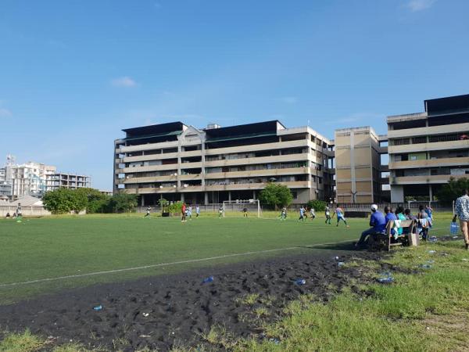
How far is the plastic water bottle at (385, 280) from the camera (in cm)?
659.8
